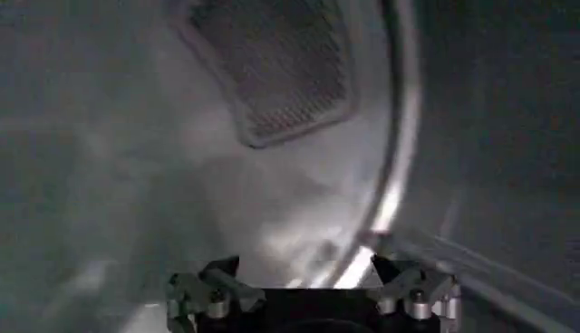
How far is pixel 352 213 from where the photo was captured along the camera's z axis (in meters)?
0.242

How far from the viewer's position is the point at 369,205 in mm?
242

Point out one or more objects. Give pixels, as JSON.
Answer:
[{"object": "perforated panel", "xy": [273, 73]}]
